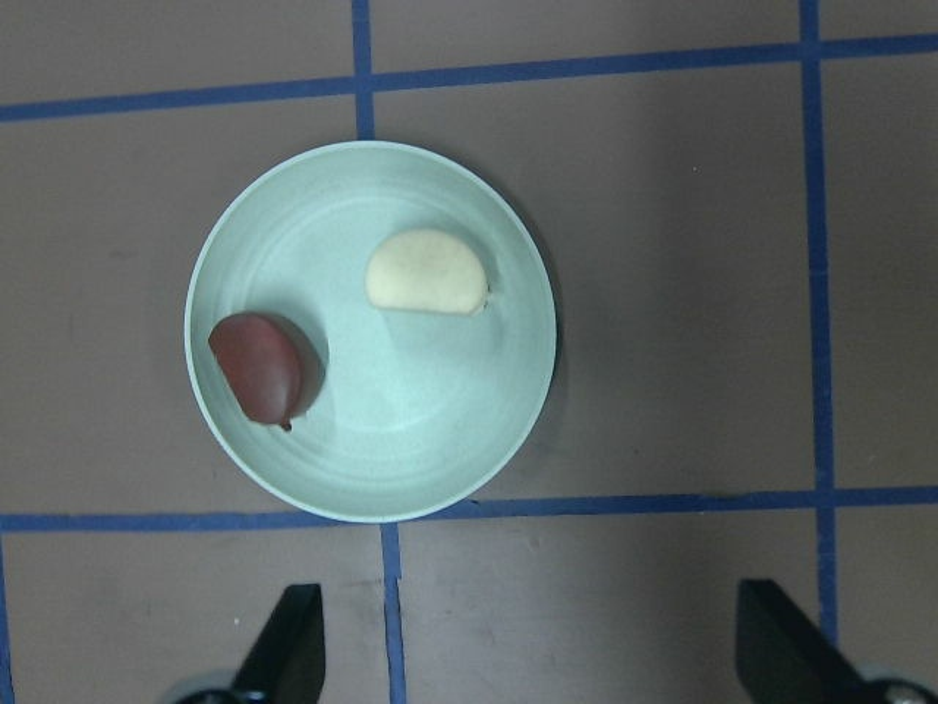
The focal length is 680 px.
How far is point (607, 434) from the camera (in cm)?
37.6
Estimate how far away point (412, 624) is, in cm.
38.9
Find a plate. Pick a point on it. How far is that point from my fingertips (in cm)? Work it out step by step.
Where the fingertips would meet: at (525, 597), depth ≈ 16.0 cm
Plate: at (431, 399), depth ≈ 37.9 cm
Ahead = object depth - fingertip depth = 37.9 - 16.0 = 21.9 cm
Right of the fingertips ≈ -3.6 cm
Down from the fingertips ≈ -3.1 cm
Total distance = √(ahead² + right² + down²) = √(21.9² + (-3.6)² + (-3.1)²) = 22.4 cm
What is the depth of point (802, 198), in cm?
36.2
